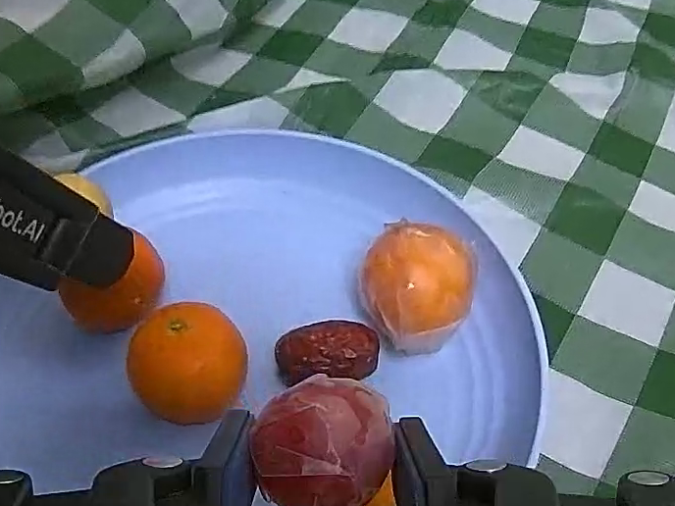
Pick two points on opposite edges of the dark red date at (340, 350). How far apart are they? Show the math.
Physical span: about 3.4 cm
Edges: (275, 356), (380, 347)
Span in the image = sqrt((380 - 275)^2 + (356 - 347)^2) = 105 px
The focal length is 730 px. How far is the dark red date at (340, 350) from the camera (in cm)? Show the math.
Depth = focal length * physical span / span in the image = 730 * 3.4 / 105 = 23.6 cm
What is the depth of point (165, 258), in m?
0.267
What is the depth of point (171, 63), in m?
0.340
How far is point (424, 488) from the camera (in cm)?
10.6
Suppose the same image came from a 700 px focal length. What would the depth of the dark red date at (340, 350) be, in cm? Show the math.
Depth = focal length * physical span / span in the image = 700 * 3.4 / 105 = 22.7 cm
